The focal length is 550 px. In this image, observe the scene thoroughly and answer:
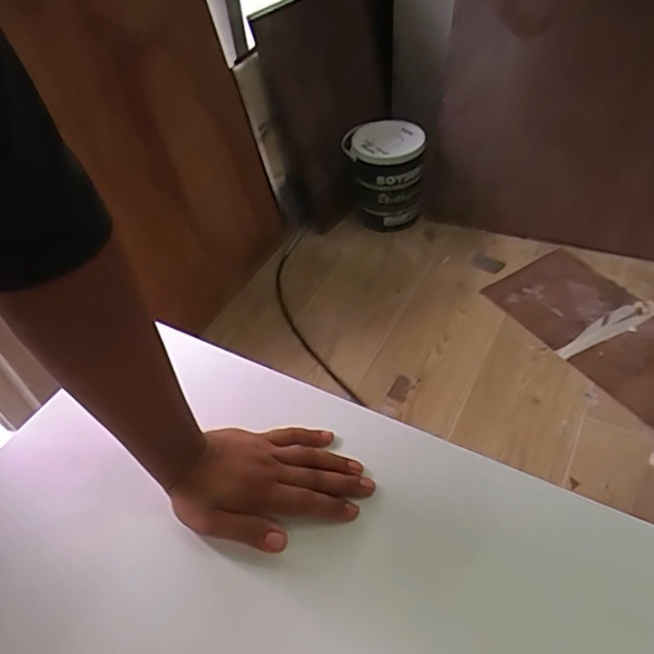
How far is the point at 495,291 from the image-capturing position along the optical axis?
4.099ft

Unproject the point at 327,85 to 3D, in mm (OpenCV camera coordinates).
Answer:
(1, -561, 1280)

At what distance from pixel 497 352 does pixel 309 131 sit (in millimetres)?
691

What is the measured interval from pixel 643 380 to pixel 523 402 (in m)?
0.231

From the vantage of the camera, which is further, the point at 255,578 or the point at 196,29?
the point at 196,29

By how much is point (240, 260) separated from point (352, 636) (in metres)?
0.922

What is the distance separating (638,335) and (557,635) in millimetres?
861

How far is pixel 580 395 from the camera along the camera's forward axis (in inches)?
39.69

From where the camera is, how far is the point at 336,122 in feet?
4.398

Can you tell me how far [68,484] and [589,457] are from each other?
825 mm

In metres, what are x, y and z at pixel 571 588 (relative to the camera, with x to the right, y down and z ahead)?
(0.183, 0.196, 0.413)

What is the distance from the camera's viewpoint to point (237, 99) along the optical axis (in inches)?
48.38

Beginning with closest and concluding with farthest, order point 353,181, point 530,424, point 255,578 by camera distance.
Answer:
point 255,578 < point 530,424 < point 353,181

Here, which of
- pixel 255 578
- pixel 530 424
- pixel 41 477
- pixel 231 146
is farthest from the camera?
pixel 231 146

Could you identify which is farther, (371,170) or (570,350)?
(371,170)

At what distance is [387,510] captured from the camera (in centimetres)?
48.1

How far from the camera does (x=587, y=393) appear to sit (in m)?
1.012

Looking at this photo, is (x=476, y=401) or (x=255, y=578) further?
(x=476, y=401)

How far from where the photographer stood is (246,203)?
4.210 feet

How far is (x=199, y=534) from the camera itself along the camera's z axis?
1.556ft

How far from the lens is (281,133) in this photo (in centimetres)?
132.6

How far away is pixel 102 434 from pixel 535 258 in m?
1.078

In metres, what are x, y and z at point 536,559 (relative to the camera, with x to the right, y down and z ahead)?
(0.165, 0.183, 0.434)
